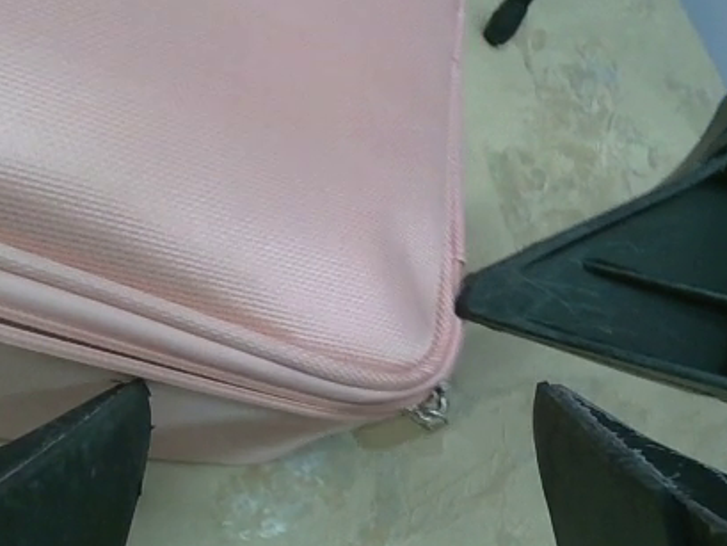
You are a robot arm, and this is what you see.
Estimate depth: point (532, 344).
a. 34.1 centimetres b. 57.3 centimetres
a
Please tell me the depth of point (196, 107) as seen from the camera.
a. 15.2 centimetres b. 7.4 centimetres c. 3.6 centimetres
a
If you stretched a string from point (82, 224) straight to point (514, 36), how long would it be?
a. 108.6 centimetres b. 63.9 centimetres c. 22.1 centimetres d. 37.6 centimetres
d
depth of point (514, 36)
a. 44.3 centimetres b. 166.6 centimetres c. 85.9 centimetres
a
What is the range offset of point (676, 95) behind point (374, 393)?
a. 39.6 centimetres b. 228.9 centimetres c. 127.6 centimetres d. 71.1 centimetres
a
